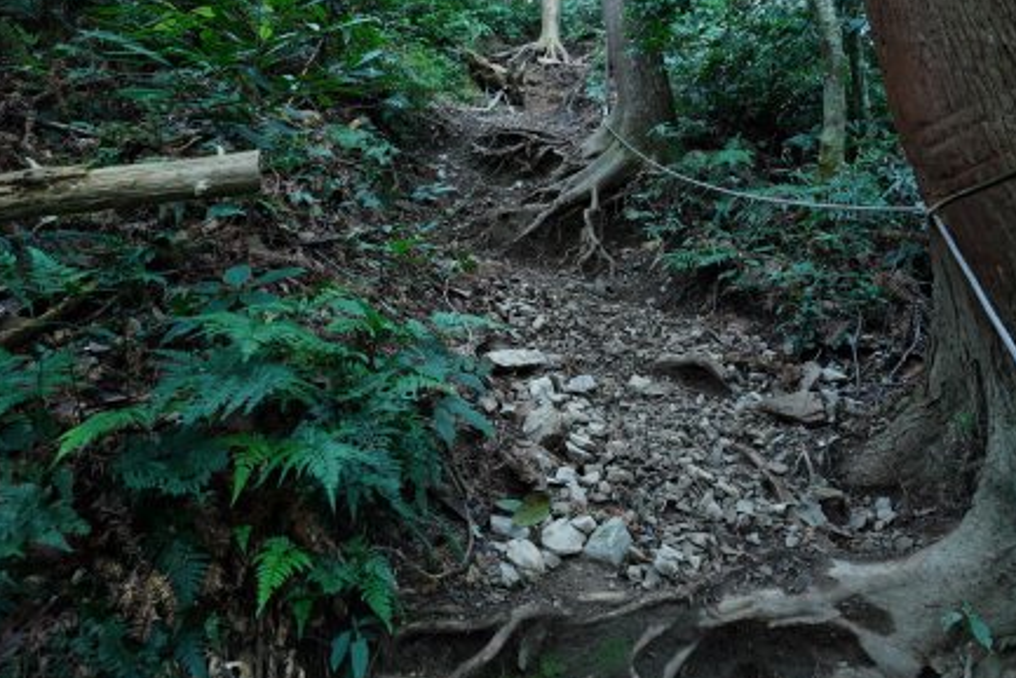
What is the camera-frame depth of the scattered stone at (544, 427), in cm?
361.9
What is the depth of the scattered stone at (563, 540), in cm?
301.0
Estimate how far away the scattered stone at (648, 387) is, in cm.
436.3
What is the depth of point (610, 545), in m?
3.006
